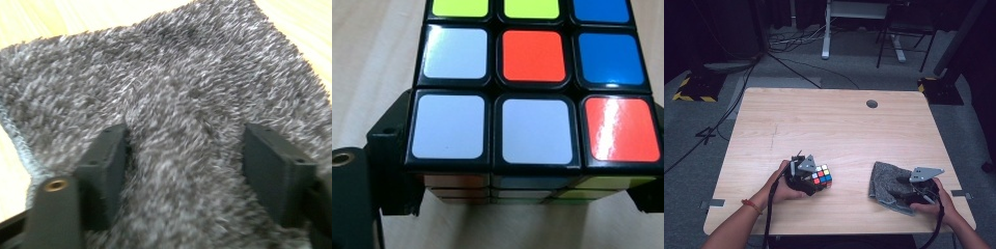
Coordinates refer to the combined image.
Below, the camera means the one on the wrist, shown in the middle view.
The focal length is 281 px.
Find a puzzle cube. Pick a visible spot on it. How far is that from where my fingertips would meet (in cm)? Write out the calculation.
Where the fingertips would meet: pixel (512, 98), depth: about 10.8 cm
Puzzle cube: pixel (535, 72), depth: about 7.0 cm
Forward = object depth - fingertip depth = 7.0 - 10.8 = -3.8 cm
Right of the fingertips: about 0.4 cm
Down from the fingertips: about -0.5 cm
Straight-line distance = sqrt(forward^2 + right^2 + down^2) = sqrt((-3.8)^2 + 0.4^2 + (-0.5)^2) = 3.9 cm
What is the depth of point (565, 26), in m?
0.079
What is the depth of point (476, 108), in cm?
6.6
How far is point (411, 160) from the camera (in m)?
0.061
